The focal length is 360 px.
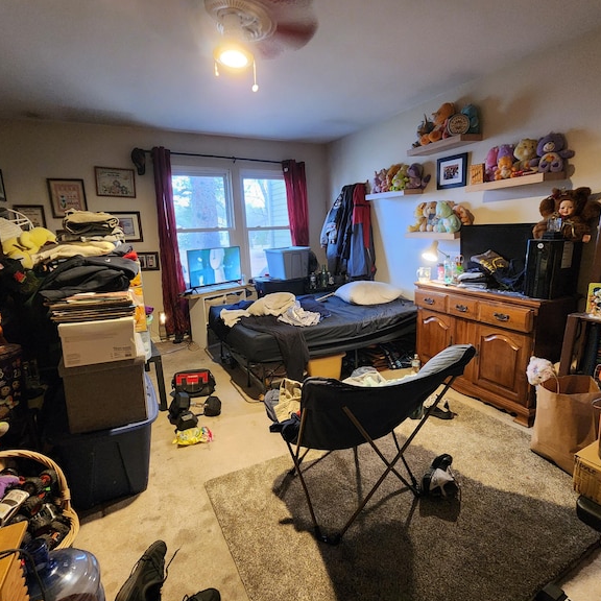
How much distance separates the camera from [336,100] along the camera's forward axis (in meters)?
3.45

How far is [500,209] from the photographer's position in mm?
2957

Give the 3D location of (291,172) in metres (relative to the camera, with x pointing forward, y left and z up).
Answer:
(5.06, 0.12, 1.78)

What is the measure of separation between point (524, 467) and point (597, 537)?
48 centimetres

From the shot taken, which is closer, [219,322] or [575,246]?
[575,246]

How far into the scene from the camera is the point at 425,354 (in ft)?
10.5

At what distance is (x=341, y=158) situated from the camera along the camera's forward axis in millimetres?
4965

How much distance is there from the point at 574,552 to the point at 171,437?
228cm

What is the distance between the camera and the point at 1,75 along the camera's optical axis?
2721 mm

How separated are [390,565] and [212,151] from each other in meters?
4.62

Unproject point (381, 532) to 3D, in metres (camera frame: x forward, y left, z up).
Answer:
(1.59, -0.37, -1.06)

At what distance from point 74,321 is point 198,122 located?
3.08 m

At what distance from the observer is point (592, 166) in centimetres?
234

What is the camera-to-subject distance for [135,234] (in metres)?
4.38

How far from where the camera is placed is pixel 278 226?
5.24m

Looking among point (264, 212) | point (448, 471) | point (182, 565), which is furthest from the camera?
point (264, 212)

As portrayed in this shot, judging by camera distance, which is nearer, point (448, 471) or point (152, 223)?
point (448, 471)

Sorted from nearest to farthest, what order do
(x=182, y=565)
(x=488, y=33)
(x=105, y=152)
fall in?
(x=182, y=565) → (x=488, y=33) → (x=105, y=152)

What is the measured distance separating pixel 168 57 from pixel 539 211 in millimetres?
2802

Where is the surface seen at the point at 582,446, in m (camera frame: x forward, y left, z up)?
(1.87, -1.53, -0.79)

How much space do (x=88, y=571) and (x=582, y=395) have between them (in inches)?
93.4

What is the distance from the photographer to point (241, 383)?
3285 mm
